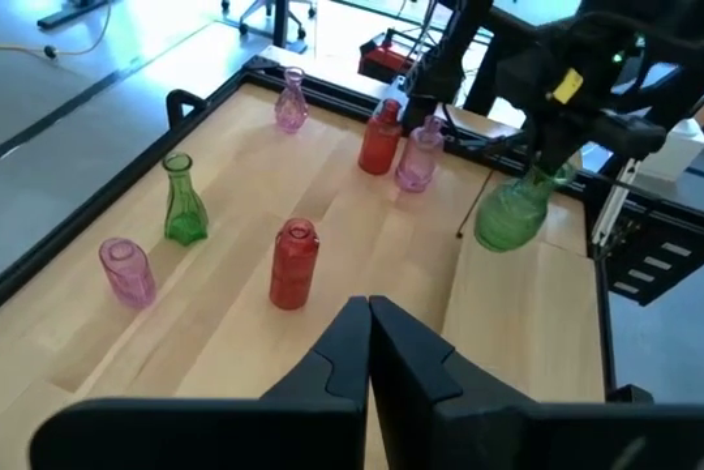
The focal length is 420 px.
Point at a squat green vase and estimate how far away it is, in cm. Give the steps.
Pixel: (511, 214)
Edges: (489, 248), (539, 170)
Apparent span = √((539 - 489)² + (248 - 170)²) = 93 px
Real span ≈ 11.0 cm
Depth = focal length × real span / apparent span = 420 × 11.0 / 93 = 49.7 cm
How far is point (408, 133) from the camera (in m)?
0.767
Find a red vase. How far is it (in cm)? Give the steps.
Pixel: (297, 239)
Edges: (274, 261), (313, 266)
Apparent span = √((313 - 274)² + (266 - 261)²) = 39 px
Real span ≈ 4.6 cm
Depth = focal length × real span / apparent span = 420 × 4.6 / 39 = 49.5 cm
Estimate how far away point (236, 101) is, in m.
0.838
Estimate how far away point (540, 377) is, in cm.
49.0
